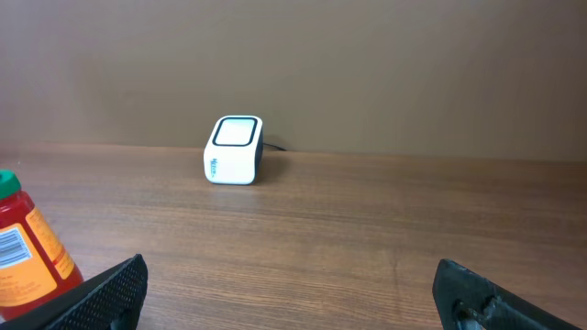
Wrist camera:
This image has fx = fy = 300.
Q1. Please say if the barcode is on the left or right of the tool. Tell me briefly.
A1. To grasp the barcode, the jaws have to slide left.

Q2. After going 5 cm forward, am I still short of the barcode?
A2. yes

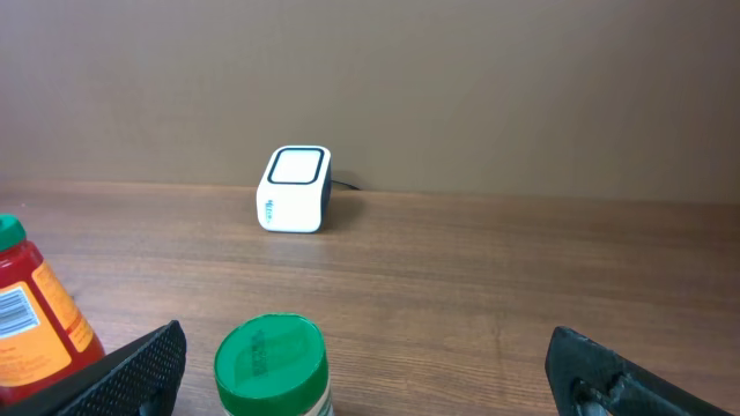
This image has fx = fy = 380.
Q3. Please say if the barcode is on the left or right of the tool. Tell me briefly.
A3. To grasp the barcode, the jaws have to slide left.

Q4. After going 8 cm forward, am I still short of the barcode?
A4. yes

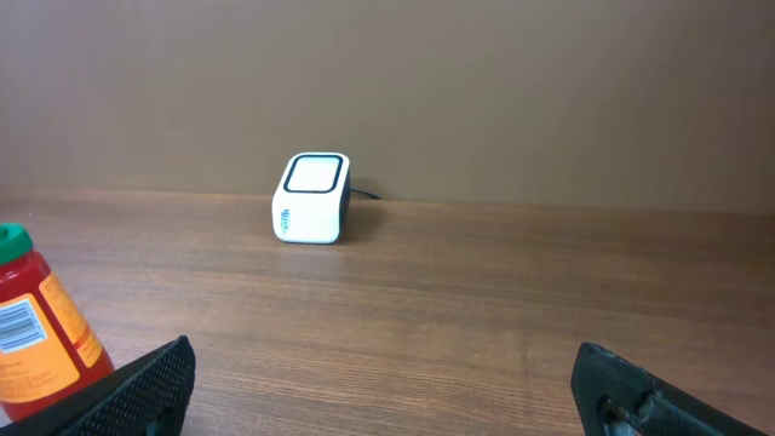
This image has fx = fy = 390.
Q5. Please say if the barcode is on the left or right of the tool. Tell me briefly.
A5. To grasp the barcode, the jaws have to slide left.

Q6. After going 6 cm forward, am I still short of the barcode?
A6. yes

